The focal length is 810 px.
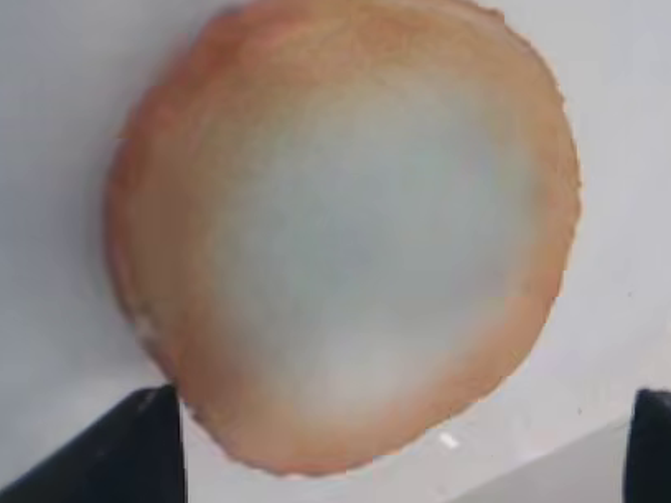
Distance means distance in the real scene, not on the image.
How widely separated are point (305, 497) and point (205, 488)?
2.6 cm

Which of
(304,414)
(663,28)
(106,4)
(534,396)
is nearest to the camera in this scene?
(106,4)

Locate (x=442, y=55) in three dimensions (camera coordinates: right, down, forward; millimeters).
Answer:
(19, -35, 142)

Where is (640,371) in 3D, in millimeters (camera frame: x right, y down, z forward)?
(87, 34, 225)

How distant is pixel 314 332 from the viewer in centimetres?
14.8

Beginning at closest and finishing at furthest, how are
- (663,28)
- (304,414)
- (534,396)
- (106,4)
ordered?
(106,4) → (304,414) → (663,28) → (534,396)

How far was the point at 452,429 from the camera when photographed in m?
0.202

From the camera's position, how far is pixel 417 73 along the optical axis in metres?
0.140

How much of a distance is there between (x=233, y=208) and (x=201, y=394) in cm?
3.6

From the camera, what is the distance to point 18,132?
13.2 cm

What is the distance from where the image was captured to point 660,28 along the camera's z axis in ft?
0.580

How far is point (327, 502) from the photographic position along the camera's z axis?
0.193 m

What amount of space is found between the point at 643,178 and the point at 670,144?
0.035 feet

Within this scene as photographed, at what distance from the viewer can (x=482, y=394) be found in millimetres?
180

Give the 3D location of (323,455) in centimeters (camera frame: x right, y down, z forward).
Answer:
(-0.2, 4.1, 16.2)

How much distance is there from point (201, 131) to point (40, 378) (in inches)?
2.20

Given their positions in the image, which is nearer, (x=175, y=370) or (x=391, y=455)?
(x=175, y=370)

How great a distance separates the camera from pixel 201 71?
0.428 ft

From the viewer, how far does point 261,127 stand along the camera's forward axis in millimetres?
132

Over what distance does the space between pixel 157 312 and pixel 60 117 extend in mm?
35

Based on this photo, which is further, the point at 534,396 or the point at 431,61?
the point at 534,396

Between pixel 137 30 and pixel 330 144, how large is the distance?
0.116 feet

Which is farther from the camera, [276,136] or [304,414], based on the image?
[304,414]
